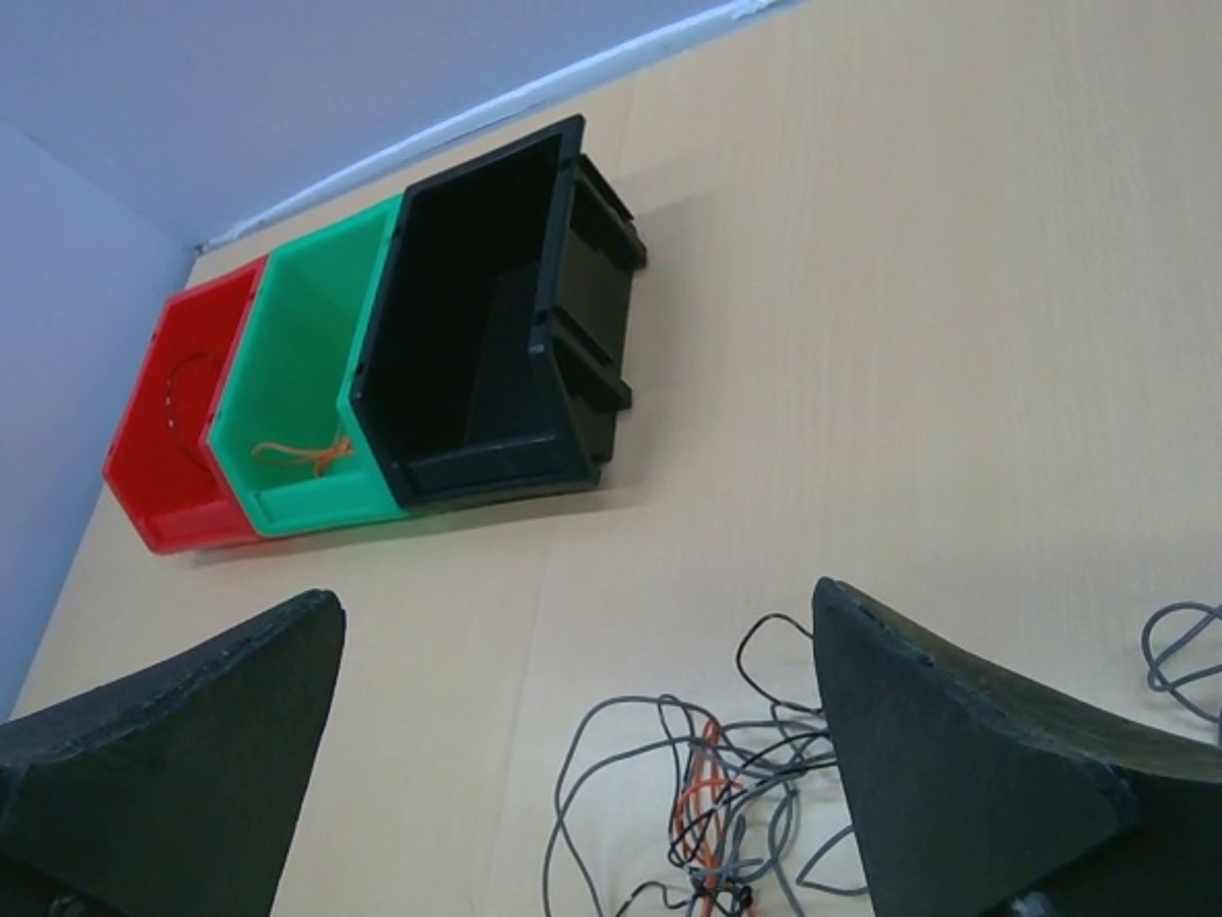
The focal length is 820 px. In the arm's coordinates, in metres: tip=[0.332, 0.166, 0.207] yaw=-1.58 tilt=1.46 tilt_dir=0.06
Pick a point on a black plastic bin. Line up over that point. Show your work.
Black plastic bin: at (490, 391)
Where the gripper would land: (876, 793)
Error right in the picture ≈ -0.170 m
Error up in the picture ≈ 0.239 m
Picture right, in the arm's axes = (cos(yaw), sin(yaw)) = (cos(-1.58), sin(-1.58)) = (-0.009, -1.000)
Picture up, in the arm's axes = (-sin(yaw), cos(yaw)) = (1.000, -0.009)
Move = error right · picture right + error up · picture up = -0.170 · (-0.009, -1.000) + 0.239 · (1.000, -0.009) = (0.241, 0.168) m
Goal = tip + move = (0.332, 0.166) + (0.241, 0.168) = (0.573, 0.334) m
Length of the move = √(0.241² + 0.168²) = 0.294 m
Lined up before moving (within 0.02 m)? 0.294 ≥ 0.02, so no
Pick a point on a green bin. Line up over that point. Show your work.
Green bin: at (290, 381)
Where the gripper would land: (876, 793)
Error right in the picture ≈ -0.298 m
Error up in the picture ≈ 0.275 m
Picture right, in the arm's axes = (cos(yaw), sin(yaw)) = (cos(-1.58), sin(-1.58)) = (-0.009, -1.000)
Picture up, in the arm's axes = (-sin(yaw), cos(yaw)) = (1.000, -0.009)
Move = error right · picture right + error up · picture up = -0.298 · (-0.009, -1.000) + 0.275 · (1.000, -0.009) = (0.278, 0.296) m
Goal = tip + move = (0.332, 0.166) + (0.278, 0.296) = (0.610, 0.462) m
Length of the move = √(0.278² + 0.296²) = 0.406 m
Lined up before moving (within 0.02 m)? 0.406 ≥ 0.02, so no
